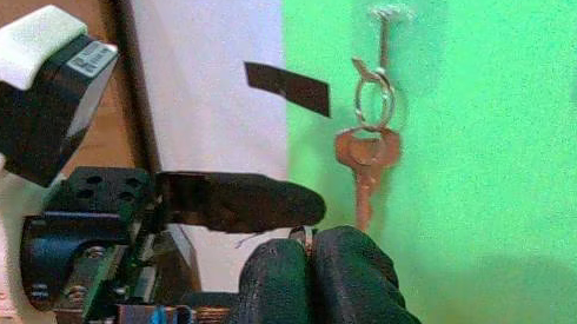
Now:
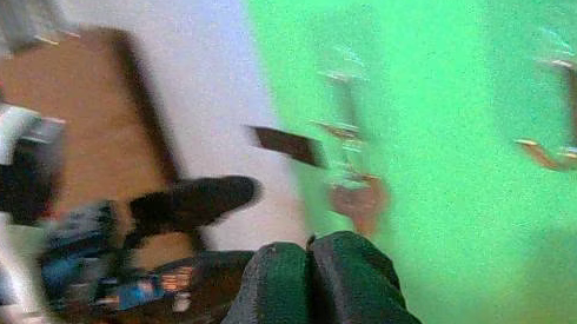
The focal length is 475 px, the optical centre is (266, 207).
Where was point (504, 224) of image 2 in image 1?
[548, 198]
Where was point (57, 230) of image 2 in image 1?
moved
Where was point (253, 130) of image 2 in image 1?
[251, 66]
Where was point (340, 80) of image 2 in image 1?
[380, 16]
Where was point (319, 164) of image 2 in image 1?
[324, 111]
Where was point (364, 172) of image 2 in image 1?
[382, 123]
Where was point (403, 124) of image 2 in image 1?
[449, 73]
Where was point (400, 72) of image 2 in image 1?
[465, 12]
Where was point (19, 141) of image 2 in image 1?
moved
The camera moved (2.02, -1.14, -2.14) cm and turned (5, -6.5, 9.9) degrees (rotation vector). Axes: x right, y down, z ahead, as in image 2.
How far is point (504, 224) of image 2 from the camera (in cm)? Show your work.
In image 1: (548, 198)
Lens distortion: small
With the camera's turn undone = (548, 198) rotated by (-5, 6.5, -9.9) degrees = (623, 183)
Shift in x = 623 - 504 = 119 px
Pixels from centre = 623 - 266 = 357 px
Depth = (focal length * move right - pixels from centre * move ahead) / shift = (475 * 2.02 - 357 * (-2.14)) / 119 = (959.5 - (-763.98)) / 119 = 1723.48 / 119 = 14.5 cm
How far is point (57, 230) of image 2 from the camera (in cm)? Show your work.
In image 1: it moved, so can't triangulate
Depth ≈ 23.4 cm
